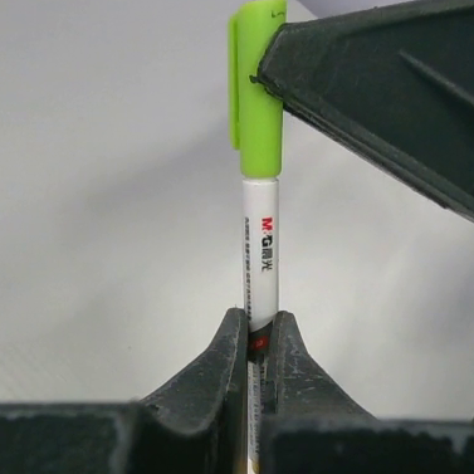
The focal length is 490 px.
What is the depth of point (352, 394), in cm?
34.5
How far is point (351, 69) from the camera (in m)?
0.117
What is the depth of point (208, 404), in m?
0.083
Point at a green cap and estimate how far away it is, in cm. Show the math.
Location: (255, 112)
Endpoints: (252, 177), (258, 0)
Apparent span = sqrt((258 - 252)^2 + (177 - 0)^2) = 177 px
Actual span ≈ 4.1 cm
Distance = focal length * actual span / apparent span = 490 * 4.1 / 177 = 11.4 cm
